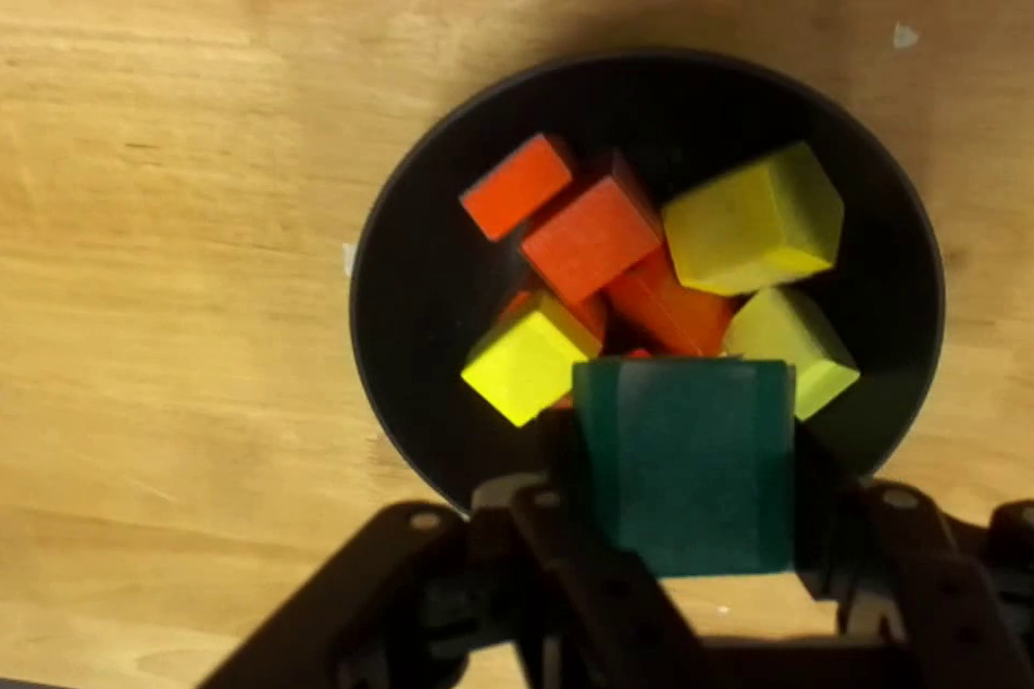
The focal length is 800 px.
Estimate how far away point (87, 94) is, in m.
0.279
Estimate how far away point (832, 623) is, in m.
0.374
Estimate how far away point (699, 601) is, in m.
0.378
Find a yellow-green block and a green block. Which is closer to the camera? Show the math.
Yellow-green block: pixel (777, 329), depth ≈ 24.9 cm
Green block: pixel (686, 420), depth ≈ 14.0 cm
Comparison: 14.0 < 24.9
Answer: green block
